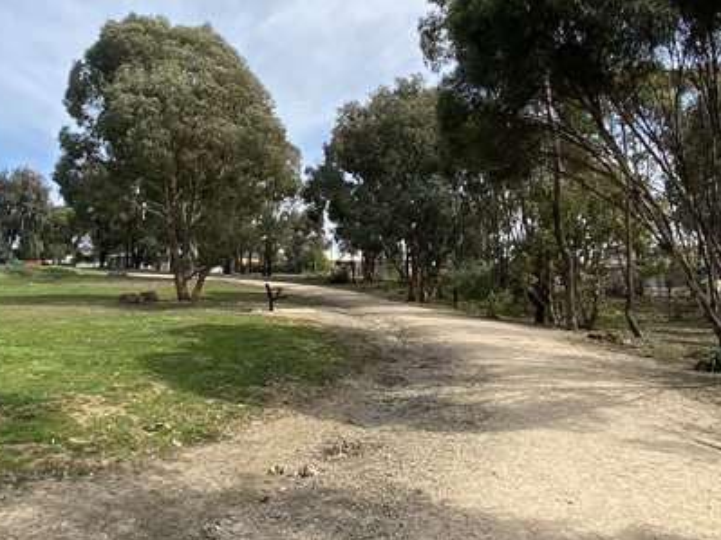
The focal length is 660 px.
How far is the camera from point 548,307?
85.4ft

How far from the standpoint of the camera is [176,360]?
464 inches

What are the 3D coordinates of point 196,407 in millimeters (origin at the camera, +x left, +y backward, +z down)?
(2197, -8737, 1766)

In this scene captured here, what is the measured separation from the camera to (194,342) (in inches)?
561

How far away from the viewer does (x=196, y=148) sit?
23865 mm

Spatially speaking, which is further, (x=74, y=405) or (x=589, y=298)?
(x=589, y=298)

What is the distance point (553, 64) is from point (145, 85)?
1534 centimetres

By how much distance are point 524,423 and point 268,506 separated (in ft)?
12.9

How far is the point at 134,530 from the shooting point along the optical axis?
495 centimetres

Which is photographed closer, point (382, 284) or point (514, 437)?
point (514, 437)

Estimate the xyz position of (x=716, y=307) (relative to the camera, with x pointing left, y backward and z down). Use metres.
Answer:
(-6.93, -14.02, 0.65)

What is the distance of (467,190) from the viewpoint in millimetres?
33139

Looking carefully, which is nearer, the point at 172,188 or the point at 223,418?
the point at 223,418

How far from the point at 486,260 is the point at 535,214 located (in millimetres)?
5840

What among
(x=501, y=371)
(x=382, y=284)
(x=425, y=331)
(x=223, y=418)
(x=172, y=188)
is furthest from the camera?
(x=382, y=284)

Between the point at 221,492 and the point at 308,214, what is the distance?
41.2m

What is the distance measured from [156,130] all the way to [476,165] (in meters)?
11.0

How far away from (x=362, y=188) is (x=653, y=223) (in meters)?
21.7

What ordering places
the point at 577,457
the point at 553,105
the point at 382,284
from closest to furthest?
the point at 577,457 < the point at 553,105 < the point at 382,284

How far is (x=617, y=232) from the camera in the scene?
24.6m

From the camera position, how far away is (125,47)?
28.0 m

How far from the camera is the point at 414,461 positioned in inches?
274

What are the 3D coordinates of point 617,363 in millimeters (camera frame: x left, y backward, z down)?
(-5023, -14105, 1778)
